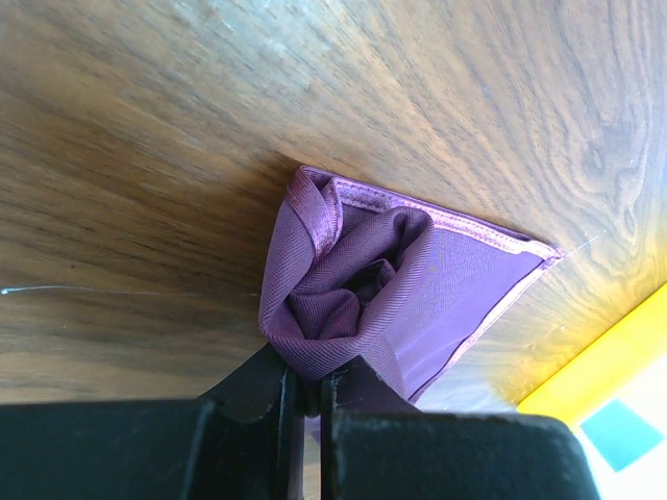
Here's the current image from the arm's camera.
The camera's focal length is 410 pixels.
**Find the depth of the spot at pixel x=640, y=438. Give it in millimetres. Return JSON.**
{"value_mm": 583}

**Assess if the spot at pixel x=557, y=374 is at a larger distance from the camera than the spot at pixel x=210, y=204. Return JSON.**
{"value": true}

**What's nearer the camera in this picture, the spot at pixel x=497, y=132 or the spot at pixel x=35, y=268? Return JSON.**
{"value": "spot at pixel x=35, y=268"}

**Which one is more distant from the lens: the spot at pixel x=54, y=227 or the spot at pixel x=34, y=30? Return JSON.**
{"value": "spot at pixel x=54, y=227"}

**I need the actual distance from the spot at pixel x=557, y=374 to the spot at pixel x=54, y=227, not the on-screen one. Give it in millimetres. Return JSON.**
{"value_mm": 608}

